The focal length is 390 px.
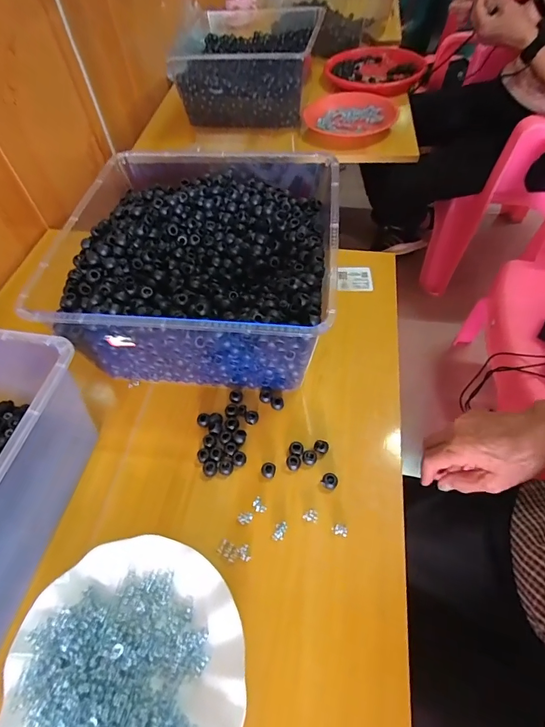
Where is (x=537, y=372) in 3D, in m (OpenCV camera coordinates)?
(0.444, 0.014, 0.669)

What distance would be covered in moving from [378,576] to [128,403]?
12.55 inches

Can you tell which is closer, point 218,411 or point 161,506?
point 161,506

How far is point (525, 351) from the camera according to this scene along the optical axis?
2.312 feet

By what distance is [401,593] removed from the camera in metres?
0.345

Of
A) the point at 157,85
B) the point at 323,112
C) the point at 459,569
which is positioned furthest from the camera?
the point at 157,85

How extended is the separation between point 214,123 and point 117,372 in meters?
0.652

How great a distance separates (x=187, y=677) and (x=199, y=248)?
0.418 m

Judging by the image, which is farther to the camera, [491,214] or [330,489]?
[491,214]

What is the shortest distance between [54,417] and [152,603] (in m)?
0.204

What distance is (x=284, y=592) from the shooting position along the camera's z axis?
34.7 centimetres

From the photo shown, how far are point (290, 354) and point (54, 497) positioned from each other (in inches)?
11.32

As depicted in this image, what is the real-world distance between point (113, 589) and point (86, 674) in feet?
0.189

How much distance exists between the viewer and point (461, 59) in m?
1.329

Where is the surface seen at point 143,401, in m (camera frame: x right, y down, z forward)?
(-0.155, 0.044, 0.462)

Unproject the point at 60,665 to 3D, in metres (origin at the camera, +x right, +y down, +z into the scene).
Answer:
(-0.168, 0.237, 0.311)

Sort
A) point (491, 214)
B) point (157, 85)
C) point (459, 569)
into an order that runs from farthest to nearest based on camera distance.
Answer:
point (491, 214), point (157, 85), point (459, 569)

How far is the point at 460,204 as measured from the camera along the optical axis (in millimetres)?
983

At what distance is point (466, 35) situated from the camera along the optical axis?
42.54 inches

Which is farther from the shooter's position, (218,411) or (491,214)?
(491,214)

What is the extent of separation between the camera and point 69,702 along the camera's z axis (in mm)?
298

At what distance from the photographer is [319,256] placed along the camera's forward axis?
0.423m

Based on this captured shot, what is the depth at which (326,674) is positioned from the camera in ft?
1.017
